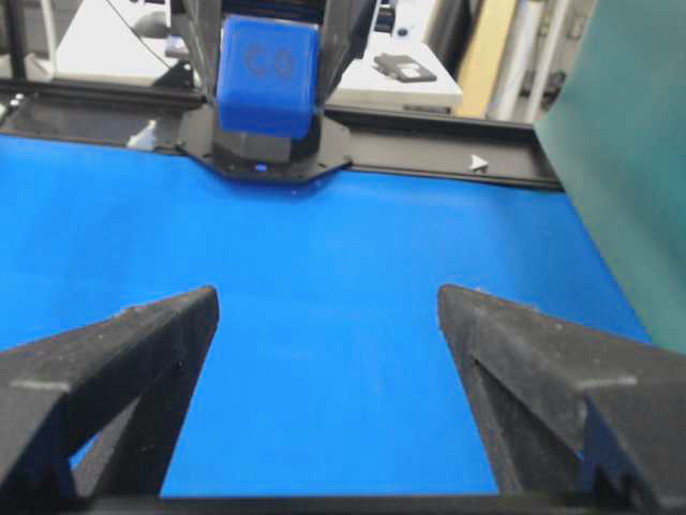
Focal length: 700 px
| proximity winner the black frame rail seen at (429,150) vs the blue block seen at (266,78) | the blue block |
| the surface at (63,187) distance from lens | 696 millimetres |
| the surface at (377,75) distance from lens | 1225 millimetres |
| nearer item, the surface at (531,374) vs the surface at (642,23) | the surface at (531,374) |
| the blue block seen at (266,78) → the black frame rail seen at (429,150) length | 626 millimetres |
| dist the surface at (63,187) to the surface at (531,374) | 665 millimetres |
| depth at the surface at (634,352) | 104 millimetres |
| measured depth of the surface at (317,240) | 687 millimetres |
